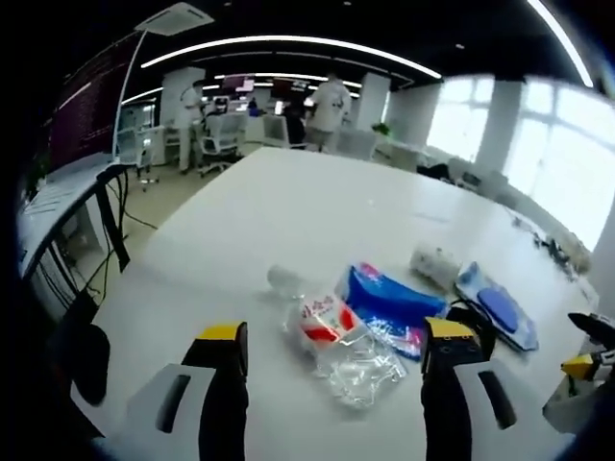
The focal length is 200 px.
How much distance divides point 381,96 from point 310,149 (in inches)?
156.34

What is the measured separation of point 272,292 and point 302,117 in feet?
8.029

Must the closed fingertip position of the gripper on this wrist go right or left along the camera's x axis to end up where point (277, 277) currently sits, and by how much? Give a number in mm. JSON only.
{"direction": "left", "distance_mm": 53}

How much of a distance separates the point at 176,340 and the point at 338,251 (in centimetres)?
27.3

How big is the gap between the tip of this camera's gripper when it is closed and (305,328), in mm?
46

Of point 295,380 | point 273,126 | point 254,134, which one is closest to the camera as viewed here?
point 295,380

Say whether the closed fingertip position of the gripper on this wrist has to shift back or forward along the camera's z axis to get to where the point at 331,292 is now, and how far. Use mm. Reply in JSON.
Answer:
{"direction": "forward", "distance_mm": 66}

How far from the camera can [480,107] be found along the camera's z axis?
85.36 inches

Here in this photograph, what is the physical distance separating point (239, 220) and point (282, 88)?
3.162m

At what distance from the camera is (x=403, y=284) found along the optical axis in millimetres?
291

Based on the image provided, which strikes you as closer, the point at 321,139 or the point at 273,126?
the point at 273,126

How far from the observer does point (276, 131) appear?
205.4cm

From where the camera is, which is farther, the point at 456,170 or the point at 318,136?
the point at 456,170

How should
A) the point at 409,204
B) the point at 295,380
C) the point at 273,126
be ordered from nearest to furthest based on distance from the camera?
the point at 295,380 → the point at 409,204 → the point at 273,126

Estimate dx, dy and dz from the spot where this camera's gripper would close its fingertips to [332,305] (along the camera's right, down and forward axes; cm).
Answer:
(0.6, 1.0, 4.7)

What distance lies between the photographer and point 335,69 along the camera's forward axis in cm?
419.8

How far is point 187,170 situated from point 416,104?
5508 millimetres

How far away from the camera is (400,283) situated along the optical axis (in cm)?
28.0

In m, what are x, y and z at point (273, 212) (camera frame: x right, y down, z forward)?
(-0.111, -0.048, 0.403)

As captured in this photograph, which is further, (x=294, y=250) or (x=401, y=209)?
(x=401, y=209)

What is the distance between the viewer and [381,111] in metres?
4.806

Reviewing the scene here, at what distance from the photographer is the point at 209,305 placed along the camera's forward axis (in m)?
0.200

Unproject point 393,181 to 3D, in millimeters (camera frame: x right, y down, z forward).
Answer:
(267, -222, 785)

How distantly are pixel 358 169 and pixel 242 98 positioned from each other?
3.107 metres

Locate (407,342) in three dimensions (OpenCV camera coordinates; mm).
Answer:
(92, 122, 200)

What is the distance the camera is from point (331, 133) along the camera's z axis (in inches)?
87.07

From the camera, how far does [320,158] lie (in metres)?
0.880
